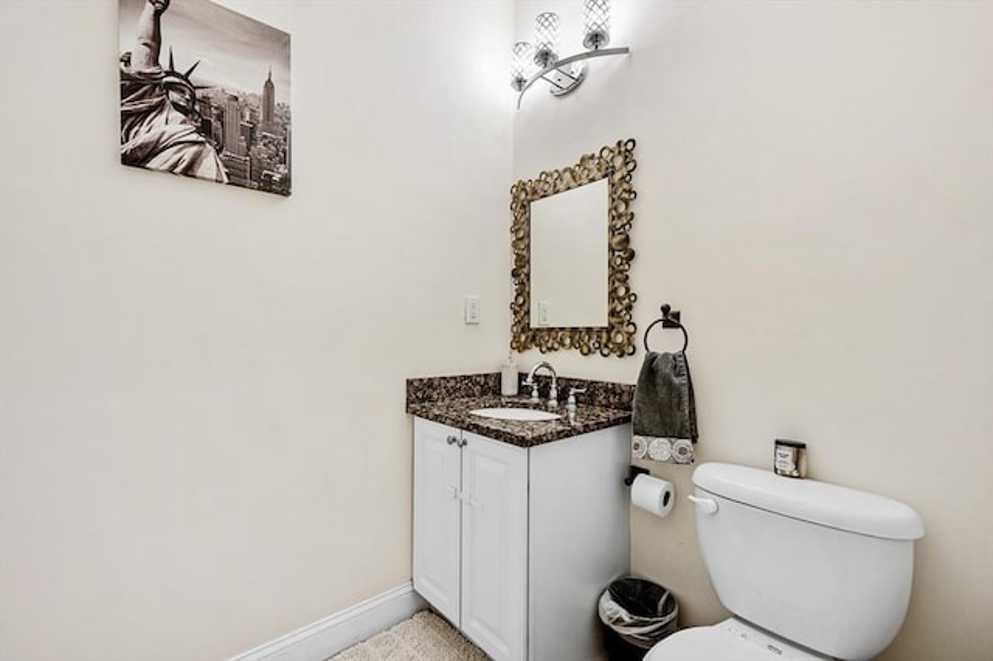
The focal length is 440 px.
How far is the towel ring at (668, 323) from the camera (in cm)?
145.7
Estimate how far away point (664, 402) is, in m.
1.37
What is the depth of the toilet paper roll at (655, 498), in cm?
138.0
